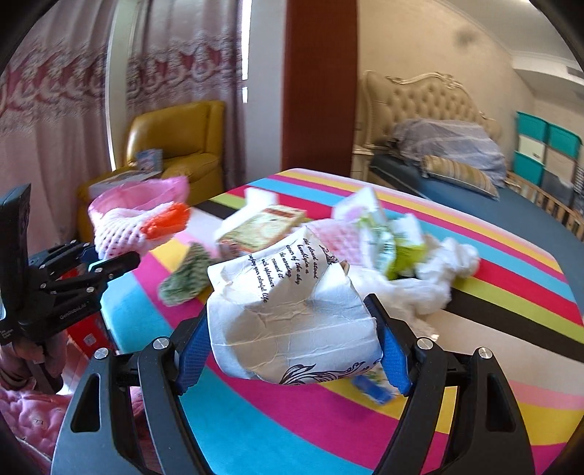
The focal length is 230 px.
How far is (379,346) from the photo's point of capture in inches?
3.29

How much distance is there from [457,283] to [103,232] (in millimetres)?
409

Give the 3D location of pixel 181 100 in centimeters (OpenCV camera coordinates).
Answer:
(-93.7, -117.8, 144.1)

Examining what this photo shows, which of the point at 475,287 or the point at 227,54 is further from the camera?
the point at 227,54

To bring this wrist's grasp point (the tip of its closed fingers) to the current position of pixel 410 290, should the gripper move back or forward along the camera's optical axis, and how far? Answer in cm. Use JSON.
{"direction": "forward", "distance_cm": 2.0}

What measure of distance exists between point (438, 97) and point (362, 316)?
2.48 meters

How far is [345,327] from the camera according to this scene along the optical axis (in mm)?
86

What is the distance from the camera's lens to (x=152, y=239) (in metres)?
0.16

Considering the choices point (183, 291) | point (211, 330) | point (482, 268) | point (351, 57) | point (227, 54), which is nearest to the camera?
point (211, 330)

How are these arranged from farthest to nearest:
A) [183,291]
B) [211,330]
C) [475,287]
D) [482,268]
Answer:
[482,268] > [475,287] > [183,291] > [211,330]

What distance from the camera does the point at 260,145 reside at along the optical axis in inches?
60.24

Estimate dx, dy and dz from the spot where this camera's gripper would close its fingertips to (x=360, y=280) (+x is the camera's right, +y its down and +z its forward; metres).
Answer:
(0.044, -0.010, 0.017)

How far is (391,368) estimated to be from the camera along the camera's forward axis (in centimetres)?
7.4

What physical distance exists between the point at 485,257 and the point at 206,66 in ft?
6.70

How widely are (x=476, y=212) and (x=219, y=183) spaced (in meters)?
1.55

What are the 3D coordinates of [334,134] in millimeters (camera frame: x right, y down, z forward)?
(149, -388, 742)

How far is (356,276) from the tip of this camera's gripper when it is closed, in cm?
4.9

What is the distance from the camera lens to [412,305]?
5.93 inches

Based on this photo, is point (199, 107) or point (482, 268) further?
point (199, 107)

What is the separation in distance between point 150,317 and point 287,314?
0.18m

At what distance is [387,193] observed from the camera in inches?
18.95

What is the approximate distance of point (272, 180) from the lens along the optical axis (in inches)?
21.52

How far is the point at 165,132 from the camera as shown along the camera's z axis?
127.8cm

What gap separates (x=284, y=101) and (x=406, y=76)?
1.75 m

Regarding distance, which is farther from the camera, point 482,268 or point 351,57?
point 351,57

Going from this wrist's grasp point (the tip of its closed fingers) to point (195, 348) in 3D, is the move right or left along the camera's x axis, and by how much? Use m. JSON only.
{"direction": "left", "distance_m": 0.041}

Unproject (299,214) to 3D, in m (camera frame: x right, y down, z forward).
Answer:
(0.007, -0.030, 0.254)
